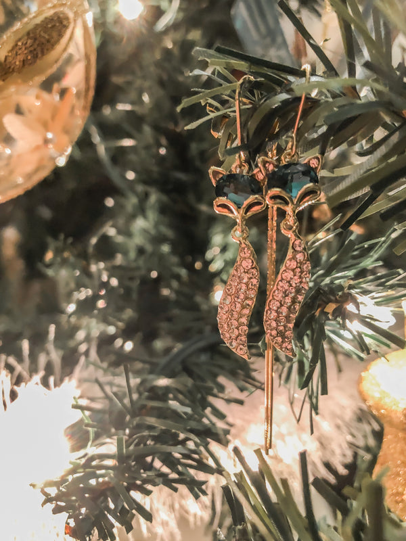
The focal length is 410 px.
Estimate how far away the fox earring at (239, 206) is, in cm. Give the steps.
Edges: (246, 75), (243, 357)
True span ≈ 6.3 cm
Span in the image = √((246 − 243)² + (357 − 75)²) = 282 px
Depth = focal length × true span / span in the image = 410 × 6.3 / 282 = 9.2 cm
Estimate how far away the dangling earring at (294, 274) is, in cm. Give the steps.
Edges: (304, 94), (265, 451)
True span ≈ 7.3 cm
Span in the image = √((304 − 265)² + (451 − 94)²) = 359 px
Depth = focal length × true span / span in the image = 410 × 7.3 / 359 = 8.3 cm
